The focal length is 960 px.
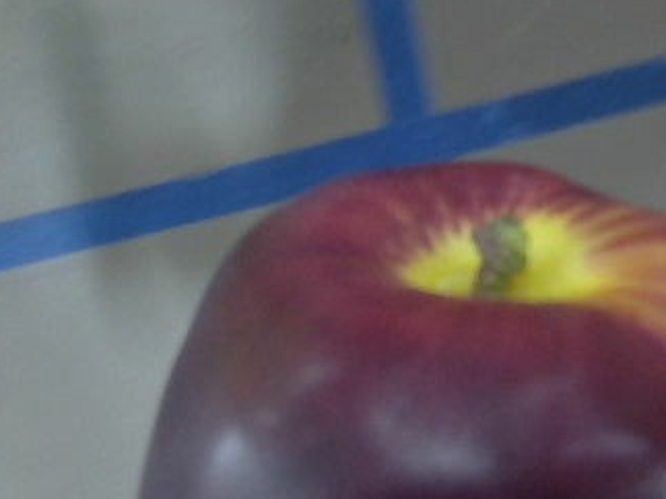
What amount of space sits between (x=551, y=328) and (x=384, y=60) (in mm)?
81

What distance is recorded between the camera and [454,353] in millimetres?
128

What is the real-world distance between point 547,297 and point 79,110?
10.4 centimetres

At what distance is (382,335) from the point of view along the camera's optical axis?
0.13m

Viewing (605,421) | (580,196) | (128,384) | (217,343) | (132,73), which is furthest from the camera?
(128,384)

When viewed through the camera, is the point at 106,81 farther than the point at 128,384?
No

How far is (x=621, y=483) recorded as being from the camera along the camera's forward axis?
12.0cm

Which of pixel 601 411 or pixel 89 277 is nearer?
pixel 601 411

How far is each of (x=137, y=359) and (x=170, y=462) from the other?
7.4 cm

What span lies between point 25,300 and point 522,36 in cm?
11.8

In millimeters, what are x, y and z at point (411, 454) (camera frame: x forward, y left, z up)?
(121, -10, -26)

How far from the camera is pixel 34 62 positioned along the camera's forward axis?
0.19 m

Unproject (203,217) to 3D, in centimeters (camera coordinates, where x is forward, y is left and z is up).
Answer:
(20.2, 2.7, 0.7)

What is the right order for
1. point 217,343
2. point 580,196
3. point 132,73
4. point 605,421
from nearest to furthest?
point 605,421 → point 217,343 → point 580,196 → point 132,73

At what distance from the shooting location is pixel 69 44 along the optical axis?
0.624 feet

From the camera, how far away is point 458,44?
0.19 m

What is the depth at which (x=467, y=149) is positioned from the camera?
0.20 m

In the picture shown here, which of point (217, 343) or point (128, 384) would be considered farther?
point (128, 384)

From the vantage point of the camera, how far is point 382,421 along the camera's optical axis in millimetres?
123

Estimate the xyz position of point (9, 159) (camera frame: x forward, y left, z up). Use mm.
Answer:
(197, 66, 18)

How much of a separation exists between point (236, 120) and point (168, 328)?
0.05 meters

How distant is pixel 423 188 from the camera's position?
0.16m
